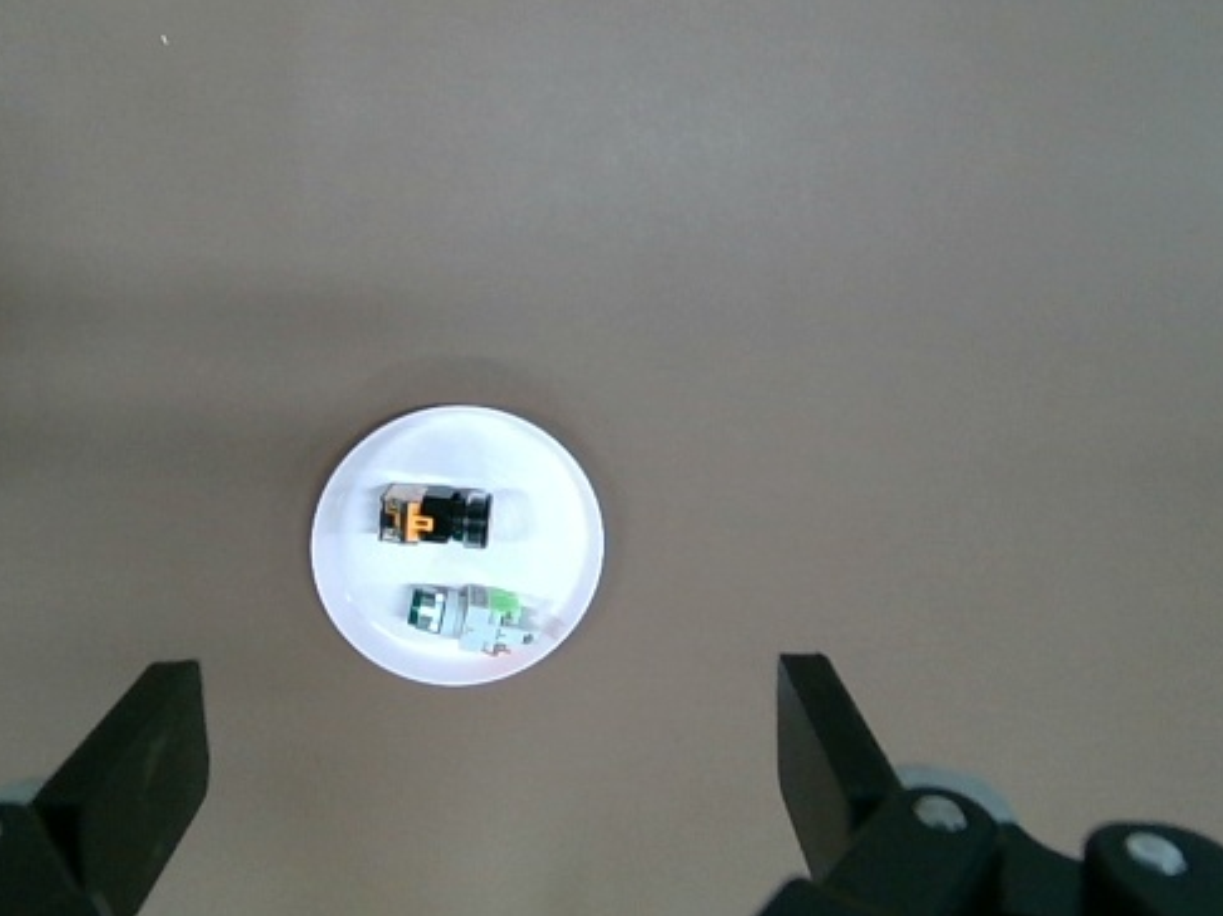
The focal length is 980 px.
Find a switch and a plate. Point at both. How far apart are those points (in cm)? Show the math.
Switch: pixel (436, 519), depth: about 59.0 cm
Plate: pixel (358, 602), depth: about 61.9 cm
Offset in the image plane: about 8.0 cm
Depth offset = 61.9 - 59.0 = 2.9 cm
Straight-line distance = sqrt(offset in the image plane^2 + depth offset^2) = sqrt(8.0^2 + 2.9^2) = 8.5 cm
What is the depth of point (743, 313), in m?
0.630
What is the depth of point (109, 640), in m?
0.617
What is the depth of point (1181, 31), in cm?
63.3
